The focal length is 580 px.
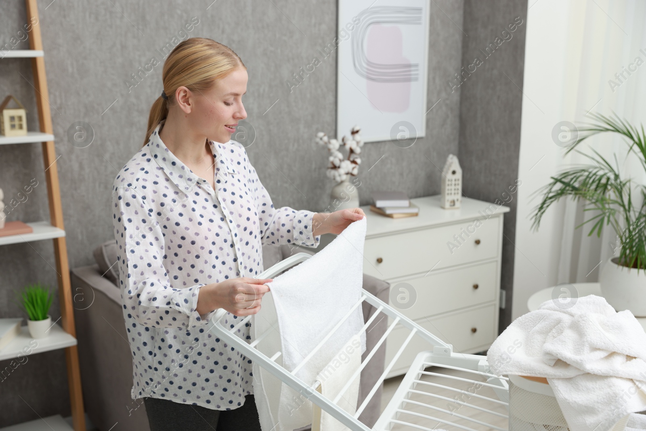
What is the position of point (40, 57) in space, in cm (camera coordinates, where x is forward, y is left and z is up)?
(198, 96, 54)

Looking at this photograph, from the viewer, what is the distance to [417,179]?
319 centimetres

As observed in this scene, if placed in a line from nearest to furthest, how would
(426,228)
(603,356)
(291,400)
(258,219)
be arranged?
(603,356)
(291,400)
(258,219)
(426,228)

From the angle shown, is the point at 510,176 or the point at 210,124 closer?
the point at 210,124

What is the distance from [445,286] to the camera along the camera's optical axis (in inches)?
111

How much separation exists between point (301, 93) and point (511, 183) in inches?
45.3

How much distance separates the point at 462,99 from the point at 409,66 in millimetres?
419

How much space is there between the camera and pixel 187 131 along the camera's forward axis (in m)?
1.37

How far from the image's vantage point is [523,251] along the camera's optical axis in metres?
2.96

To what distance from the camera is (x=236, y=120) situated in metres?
1.36

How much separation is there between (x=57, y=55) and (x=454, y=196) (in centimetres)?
187

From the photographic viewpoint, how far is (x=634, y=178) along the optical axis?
9.12 feet

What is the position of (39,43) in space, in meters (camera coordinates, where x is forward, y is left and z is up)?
(1.98, 0.97, 0.59)

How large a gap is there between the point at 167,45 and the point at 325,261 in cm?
151

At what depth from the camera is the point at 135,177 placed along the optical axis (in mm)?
1274

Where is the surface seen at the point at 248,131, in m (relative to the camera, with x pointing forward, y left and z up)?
(2.63, 0.34, 0.38)

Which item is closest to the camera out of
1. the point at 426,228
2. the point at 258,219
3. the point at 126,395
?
the point at 258,219

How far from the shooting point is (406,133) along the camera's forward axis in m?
3.07

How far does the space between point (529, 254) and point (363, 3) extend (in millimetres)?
1500

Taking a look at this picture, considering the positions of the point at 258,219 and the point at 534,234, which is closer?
the point at 258,219

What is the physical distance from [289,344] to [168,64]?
701 millimetres

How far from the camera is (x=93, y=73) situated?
2.27m

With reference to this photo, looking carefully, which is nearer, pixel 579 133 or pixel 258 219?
pixel 258 219
